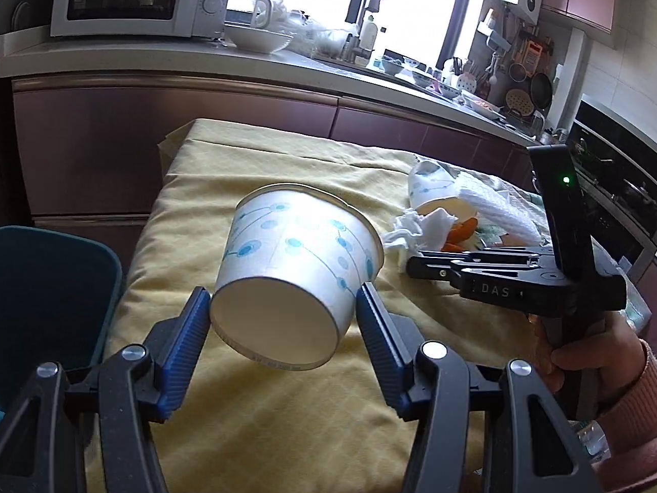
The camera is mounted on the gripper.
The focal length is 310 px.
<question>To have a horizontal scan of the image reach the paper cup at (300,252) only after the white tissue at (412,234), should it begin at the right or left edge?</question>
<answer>Right.</answer>
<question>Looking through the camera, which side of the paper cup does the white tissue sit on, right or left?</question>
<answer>Right.</answer>
